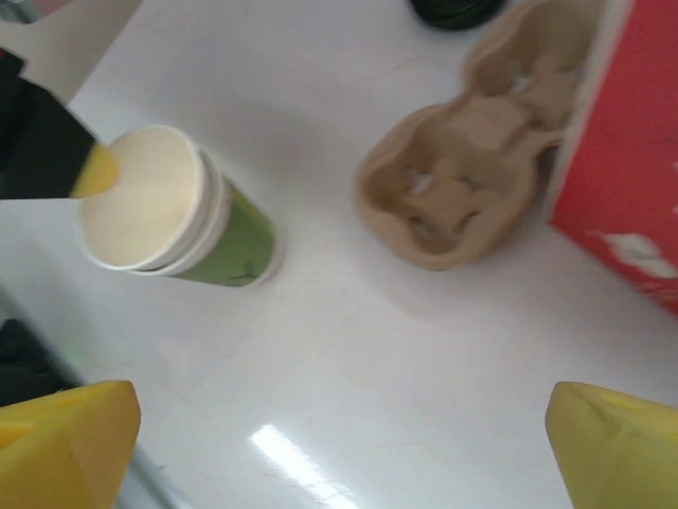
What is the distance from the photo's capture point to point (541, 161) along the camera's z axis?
28.9 cm

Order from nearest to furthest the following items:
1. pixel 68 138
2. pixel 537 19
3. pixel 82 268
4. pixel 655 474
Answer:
pixel 655 474 → pixel 68 138 → pixel 537 19 → pixel 82 268

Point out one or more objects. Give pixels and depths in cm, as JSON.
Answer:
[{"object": "cup", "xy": [233, 244], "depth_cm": 26.7}]

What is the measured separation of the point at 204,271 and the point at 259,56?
0.275m

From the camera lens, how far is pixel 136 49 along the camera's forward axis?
0.516 metres

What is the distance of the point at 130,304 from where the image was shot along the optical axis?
0.393 m

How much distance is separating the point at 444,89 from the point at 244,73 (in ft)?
0.699

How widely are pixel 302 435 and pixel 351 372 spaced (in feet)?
0.189

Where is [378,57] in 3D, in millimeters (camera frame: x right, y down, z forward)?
(38, -180, 380)

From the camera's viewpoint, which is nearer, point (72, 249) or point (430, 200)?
point (430, 200)

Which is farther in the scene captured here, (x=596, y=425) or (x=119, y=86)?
(x=119, y=86)

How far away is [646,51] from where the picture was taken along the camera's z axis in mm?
128

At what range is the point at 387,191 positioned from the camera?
0.310 meters

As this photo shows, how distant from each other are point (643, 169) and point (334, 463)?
9.87 inches

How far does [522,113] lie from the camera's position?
0.879 feet

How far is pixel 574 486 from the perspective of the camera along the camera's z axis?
8.5 centimetres

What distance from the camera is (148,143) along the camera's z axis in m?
0.247

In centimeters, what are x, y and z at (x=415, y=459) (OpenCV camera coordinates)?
(5.2, 13.4, 27.1)
